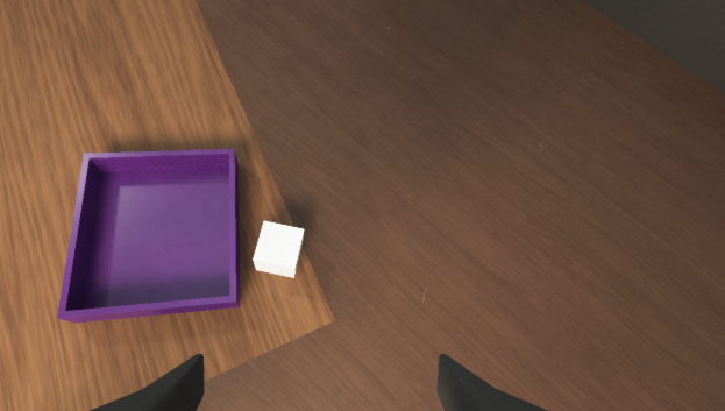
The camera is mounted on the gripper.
What depth would a depth sensor at the camera report for the cube at <278, 249>, in millimeters? In this image, the depth of the cube at <278, 249> is roughly 366 millimetres.
Ranking the tray at <153, 235> and point <504, 139> by distance from the camera, which comes out farther? Of the pair the tray at <153, 235> and point <504, 139>, the one farther out is point <504, 139>.
Are the camera and point <507, 239> separated by more than 200 millimetres? yes
